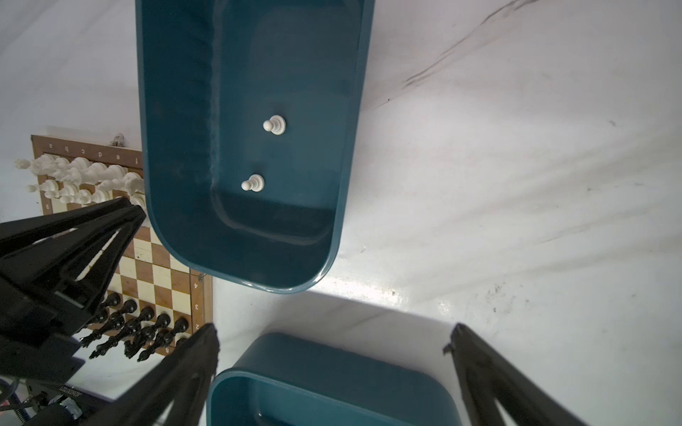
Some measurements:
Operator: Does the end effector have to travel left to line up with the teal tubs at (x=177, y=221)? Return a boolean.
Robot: True
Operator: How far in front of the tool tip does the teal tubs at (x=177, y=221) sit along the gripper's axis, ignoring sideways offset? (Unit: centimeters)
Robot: 11.6cm
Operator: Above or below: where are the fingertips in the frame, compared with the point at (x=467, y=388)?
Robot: Above
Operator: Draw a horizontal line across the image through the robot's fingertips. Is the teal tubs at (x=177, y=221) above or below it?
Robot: Above
